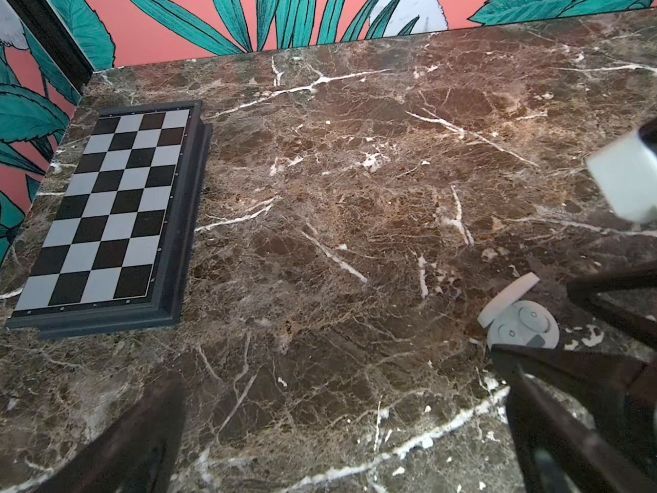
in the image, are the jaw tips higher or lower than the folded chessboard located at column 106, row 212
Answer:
Lower.
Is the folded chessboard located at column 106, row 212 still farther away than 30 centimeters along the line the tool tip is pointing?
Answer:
No.
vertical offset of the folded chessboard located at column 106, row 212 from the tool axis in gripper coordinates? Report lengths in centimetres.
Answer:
6.4 centimeters down.
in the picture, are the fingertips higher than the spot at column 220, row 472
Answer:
Yes.
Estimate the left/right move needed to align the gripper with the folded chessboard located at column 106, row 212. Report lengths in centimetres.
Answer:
22.9 centimeters to the left.
